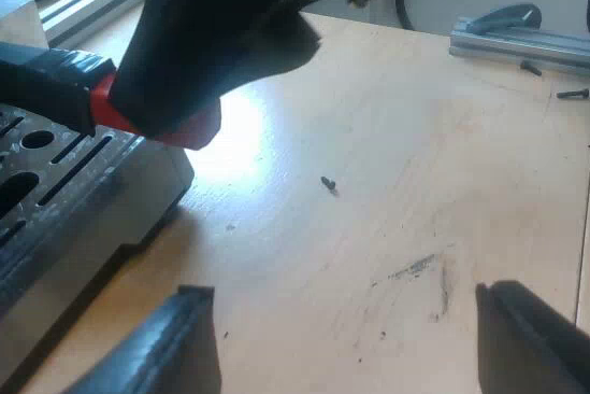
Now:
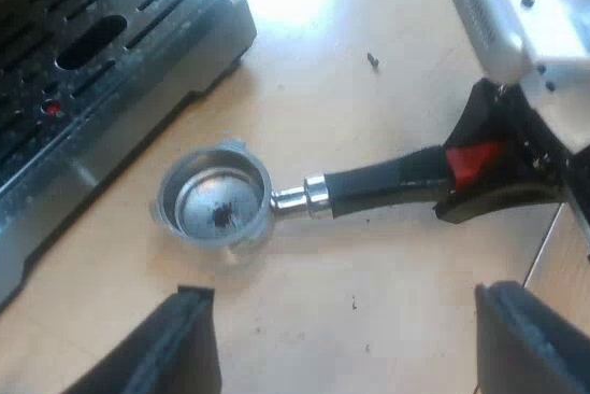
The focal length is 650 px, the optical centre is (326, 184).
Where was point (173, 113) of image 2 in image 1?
[105, 276]
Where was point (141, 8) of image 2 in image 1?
[55, 160]
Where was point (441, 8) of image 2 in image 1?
[389, 123]
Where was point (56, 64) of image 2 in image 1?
out of view
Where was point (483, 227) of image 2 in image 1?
hidden
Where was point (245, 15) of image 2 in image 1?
[178, 155]
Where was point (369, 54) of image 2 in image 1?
[323, 177]
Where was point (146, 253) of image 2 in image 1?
out of view
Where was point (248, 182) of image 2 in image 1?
hidden
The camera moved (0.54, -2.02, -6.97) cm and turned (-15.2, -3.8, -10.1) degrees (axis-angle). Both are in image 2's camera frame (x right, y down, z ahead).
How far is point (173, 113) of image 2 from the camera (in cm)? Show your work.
Same point in image 1: (105, 276)
Lens distortion: small
Corrected for the turn = (105, 276) rotated by (15.2, 3.8, 10.1) degrees = (154, 67)
Shift in y = 67 - 113 = -46 px
Pixels from centre = 67 - 184 = -117 px
Depth = (focal length * move down - pixels from centre * move ahead) / shift = (650 * (-2.02) - (-117) * (-6.97)) / (-46) = (-1313 - 815.49) / (-46) = -2128.49 / (-46) = 46.3 cm
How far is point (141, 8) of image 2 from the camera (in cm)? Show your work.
Same point in image 1: (55, 160)
Lens distortion: small
Corrected for the turn = (55, 160) rotated by (15.2, 3.8, 10.1) degrees = (115, -61)
Shift in y = -61 - 8 = -69 px
Pixels from centre = -61 - 184 = -245 px
Depth = (focal length * move down - pixels from centre * move ahead) / shift = (650 * (-2.02) - (-245) * (-6.97)) / (-69) = (-1313 - 1707.65) / (-69) = -3020.65 / (-69) = 43.8 cm
